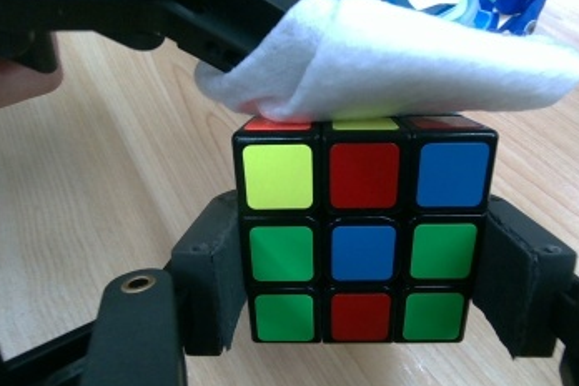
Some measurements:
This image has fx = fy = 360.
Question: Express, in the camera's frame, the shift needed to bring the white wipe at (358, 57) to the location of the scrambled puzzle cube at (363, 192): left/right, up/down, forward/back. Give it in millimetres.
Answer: Right: 2 mm, down: 24 mm and forward: 12 mm

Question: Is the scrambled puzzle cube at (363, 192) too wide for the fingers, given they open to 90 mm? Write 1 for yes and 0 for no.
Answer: 0

